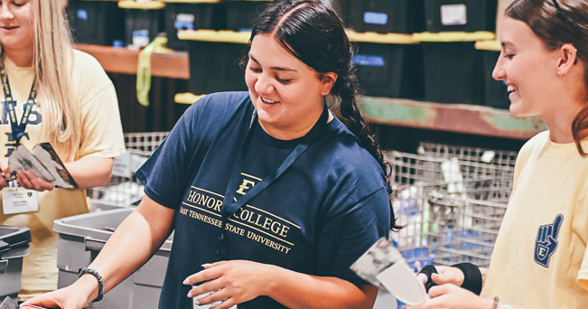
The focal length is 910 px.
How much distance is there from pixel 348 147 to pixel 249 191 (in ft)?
0.72

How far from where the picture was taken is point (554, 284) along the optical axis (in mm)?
1523

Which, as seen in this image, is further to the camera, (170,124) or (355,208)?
(170,124)

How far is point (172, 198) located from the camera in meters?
1.95

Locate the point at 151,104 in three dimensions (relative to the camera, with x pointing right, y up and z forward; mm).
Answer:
(-1099, 386, 6975)

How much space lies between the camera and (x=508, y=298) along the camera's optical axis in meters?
1.61

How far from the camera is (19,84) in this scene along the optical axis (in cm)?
263

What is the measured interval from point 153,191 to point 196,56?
9.09ft

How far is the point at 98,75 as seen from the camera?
2.74m

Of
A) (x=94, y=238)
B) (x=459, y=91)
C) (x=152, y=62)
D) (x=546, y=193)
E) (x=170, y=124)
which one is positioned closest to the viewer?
(x=546, y=193)

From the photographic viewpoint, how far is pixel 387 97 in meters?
4.14

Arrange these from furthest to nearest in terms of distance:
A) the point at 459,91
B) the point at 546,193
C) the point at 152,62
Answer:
the point at 152,62, the point at 459,91, the point at 546,193

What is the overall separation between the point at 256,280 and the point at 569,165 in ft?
1.93

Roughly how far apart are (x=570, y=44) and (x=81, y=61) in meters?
1.61

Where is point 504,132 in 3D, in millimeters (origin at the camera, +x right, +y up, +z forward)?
(868, 91, 3775)

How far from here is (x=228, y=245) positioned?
1823mm

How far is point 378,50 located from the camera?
4134 millimetres

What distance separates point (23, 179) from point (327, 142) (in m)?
0.99

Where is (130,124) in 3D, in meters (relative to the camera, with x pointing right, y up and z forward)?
(-1.27, 0.23, 7.01)

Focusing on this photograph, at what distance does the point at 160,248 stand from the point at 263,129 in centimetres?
51

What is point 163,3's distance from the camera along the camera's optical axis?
16.8ft

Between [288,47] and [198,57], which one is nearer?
[288,47]

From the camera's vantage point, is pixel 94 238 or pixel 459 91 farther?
pixel 459 91
